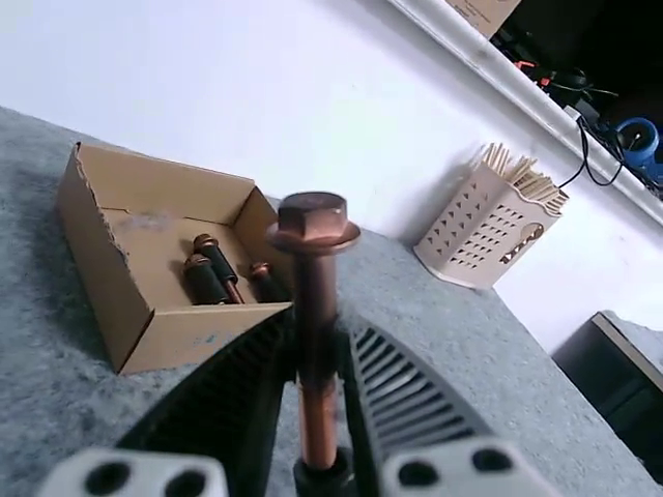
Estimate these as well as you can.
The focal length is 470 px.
Tell me how far into the scene the point at <231, 228> sits, measured from the camera. Answer in cm. Answer: The depth is 43.6 centimeters.
Tell me if the point at <316, 239> is nearer to the camera than 4.5 centimeters. Answer: no
What distance is the point at <465, 389> from the camera at, in cm? Answer: I'd say 45.1 centimeters.
Estimate how far from the lens the point at <374, 440> is. Answer in cm. Answer: It's roughly 8.4 centimeters from the lens.
How far away from the viewer does the point at <381, 147> sit, in cm? Answer: It's roughly 56.5 centimeters from the lens.
Which is further off, the point at <594, 323> or the point at <397, 78>? Answer: The point at <594, 323> is the more distant one.
How far is the point at <397, 78> away from the point at <316, 239>, in cm? Answer: Around 45.0 centimeters.
